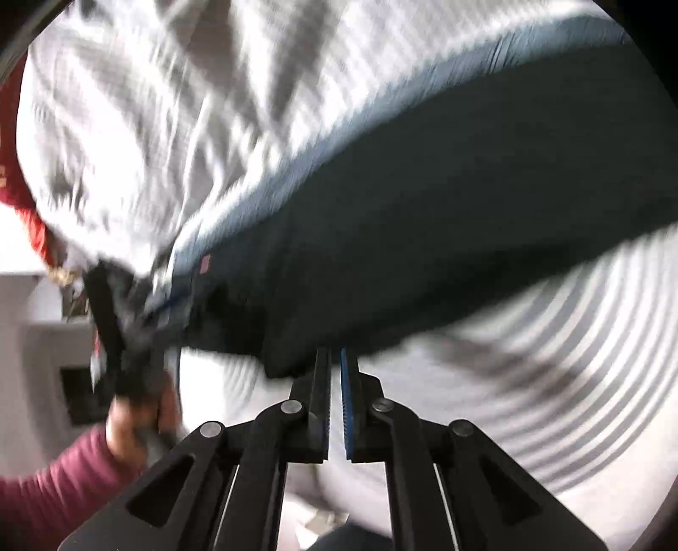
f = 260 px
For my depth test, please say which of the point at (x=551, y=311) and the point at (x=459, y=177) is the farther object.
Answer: The point at (x=459, y=177), it's more distant.
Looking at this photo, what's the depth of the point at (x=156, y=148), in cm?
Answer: Its depth is about 26.4 cm.
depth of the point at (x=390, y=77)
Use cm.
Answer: 16.3 cm or so.
